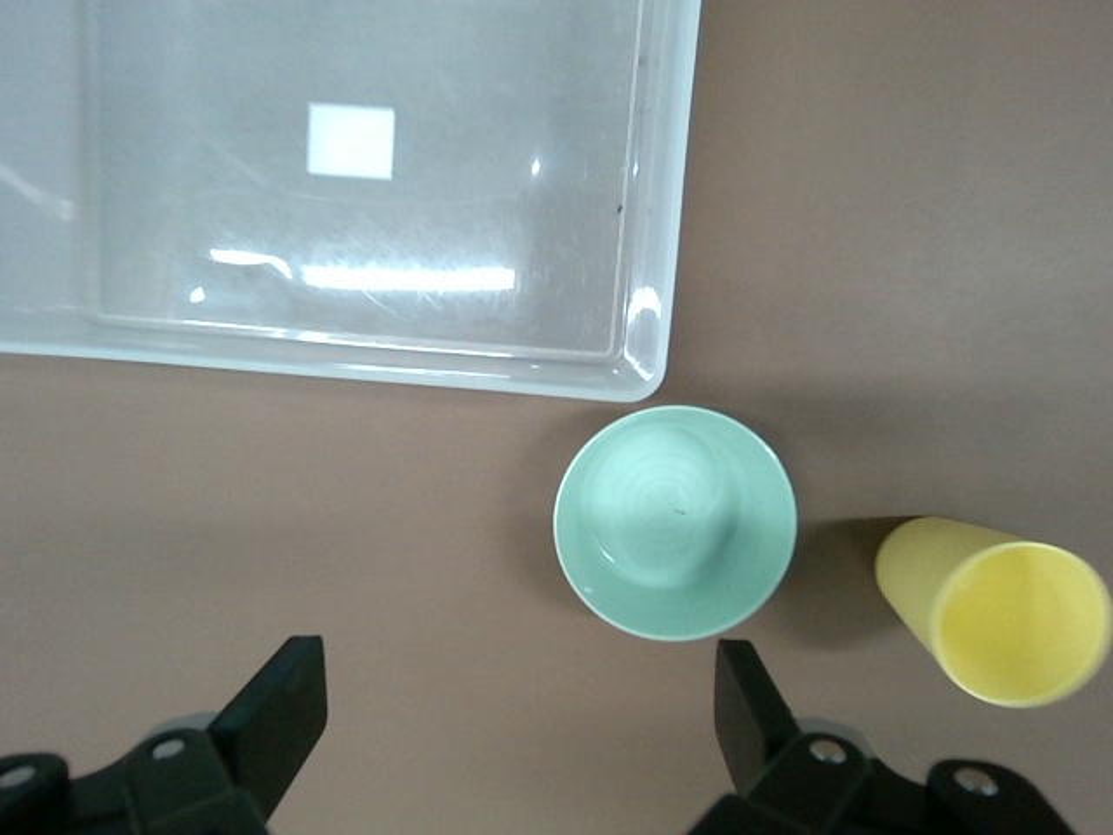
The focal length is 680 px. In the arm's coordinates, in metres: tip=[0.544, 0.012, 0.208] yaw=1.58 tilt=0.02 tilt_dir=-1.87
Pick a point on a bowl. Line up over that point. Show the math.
Bowl: pixel (675, 526)
Going straight down, the gripper lands at: (550, 518)
Offset right in the picture ≈ 0.068 m
Offset up in the picture ≈ -0.012 m
Picture right, in the arm's axes = (cos(yaw), sin(yaw)) = (cos(1.58), sin(1.58)) = (-0.009, 1.000)
Picture up, in the arm's axes = (-sin(yaw), cos(yaw)) = (-1.000, -0.009)
Move = offset right × picture right + offset up × picture up = 0.068 × (-0.009, 1.000) + (-0.012) × (-1.000, -0.009) = (0.011, 0.068) m
Goal = tip + move = (0.544, 0.012) + (0.011, 0.068) = (0.555, 0.080) m
Length of the move = √(0.011² + 0.068²) = 0.069 m
Lined up before the move (within 0.02 m)? 0.069 ≥ 0.02, so no
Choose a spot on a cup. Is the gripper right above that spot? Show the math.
Cup: pixel (1000, 614)
Going straight down, the gripper lands at: (550, 518)
Offset right in the picture ≈ 0.225 m
Offset up in the picture ≈ -0.049 m
Picture right, in the arm's axes = (cos(yaw), sin(yaw)) = (cos(1.58), sin(1.58)) = (-0.009, 1.000)
Picture up, in the arm's axes = (-sin(yaw), cos(yaw)) = (-1.000, -0.009)
Move = offset right × picture right + offset up × picture up = 0.225 × (-0.009, 1.000) + (-0.049) × (-1.000, -0.009) = (0.047, 0.225) m
Goal = tip + move = (0.544, 0.012) + (0.047, 0.225) = (0.591, 0.237) m
Length of the move = √(0.047² + 0.225²) = 0.230 m
Lined up (within 0.02 m)? 0.230 ≥ 0.02, so no
